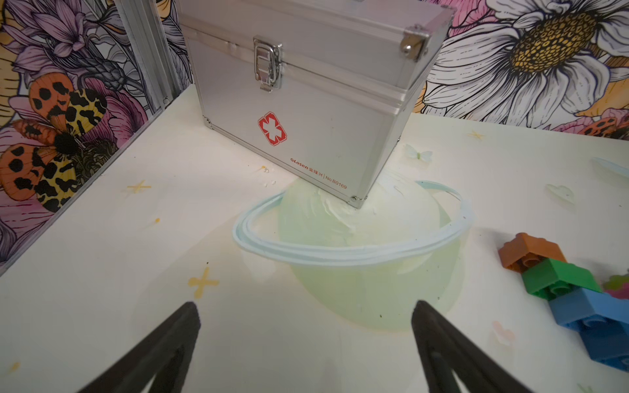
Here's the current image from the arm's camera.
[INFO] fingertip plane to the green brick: 0.07 m.
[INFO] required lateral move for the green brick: Right.
